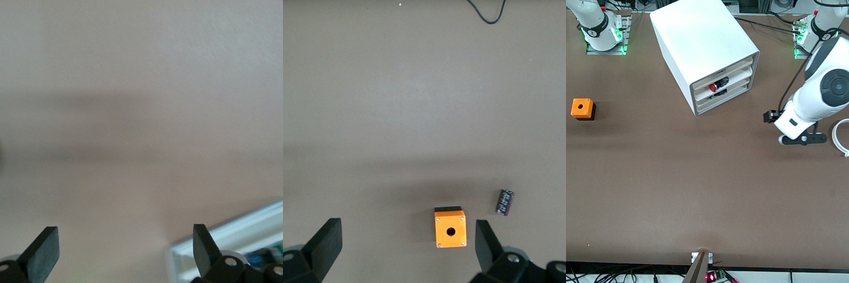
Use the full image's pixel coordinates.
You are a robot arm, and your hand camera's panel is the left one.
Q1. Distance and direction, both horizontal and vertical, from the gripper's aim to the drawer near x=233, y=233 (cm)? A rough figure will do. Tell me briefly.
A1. Shift 20cm right and 15cm down.

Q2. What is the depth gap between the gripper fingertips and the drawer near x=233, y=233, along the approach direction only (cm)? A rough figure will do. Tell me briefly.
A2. 29cm more.

